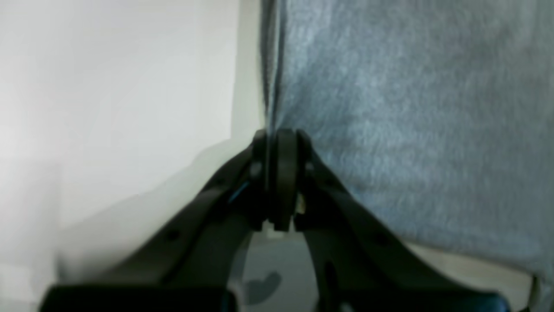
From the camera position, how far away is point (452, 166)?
14.8cm

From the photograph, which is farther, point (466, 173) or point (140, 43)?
point (466, 173)

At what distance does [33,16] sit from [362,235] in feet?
0.503

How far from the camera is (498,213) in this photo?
16.1 cm

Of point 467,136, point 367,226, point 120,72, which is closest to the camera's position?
point 367,226

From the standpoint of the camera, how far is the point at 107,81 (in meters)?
0.107

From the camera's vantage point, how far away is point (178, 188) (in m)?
0.123

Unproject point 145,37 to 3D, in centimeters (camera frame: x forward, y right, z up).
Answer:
(11.0, -6.4, 5.7)

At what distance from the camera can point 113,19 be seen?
0.345ft

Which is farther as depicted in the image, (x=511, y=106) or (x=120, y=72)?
(x=511, y=106)

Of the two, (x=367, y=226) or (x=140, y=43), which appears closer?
(x=367, y=226)

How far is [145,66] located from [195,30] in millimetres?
30

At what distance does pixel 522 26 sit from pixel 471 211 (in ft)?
0.445

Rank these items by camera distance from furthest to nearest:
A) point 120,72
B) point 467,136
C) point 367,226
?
1. point 467,136
2. point 120,72
3. point 367,226

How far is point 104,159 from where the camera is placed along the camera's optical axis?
0.363 feet

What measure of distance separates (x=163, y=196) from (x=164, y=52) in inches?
2.83

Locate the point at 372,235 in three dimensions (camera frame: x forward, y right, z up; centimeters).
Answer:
(6.3, 2.5, -2.1)

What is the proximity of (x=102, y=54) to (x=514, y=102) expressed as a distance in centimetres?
25.4

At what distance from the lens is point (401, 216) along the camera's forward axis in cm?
14.3

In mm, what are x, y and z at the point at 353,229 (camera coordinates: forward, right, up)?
(65, 20, -20)

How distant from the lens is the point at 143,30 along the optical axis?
0.360 feet

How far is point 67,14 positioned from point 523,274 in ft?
1.139

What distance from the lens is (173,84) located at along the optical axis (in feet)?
0.383
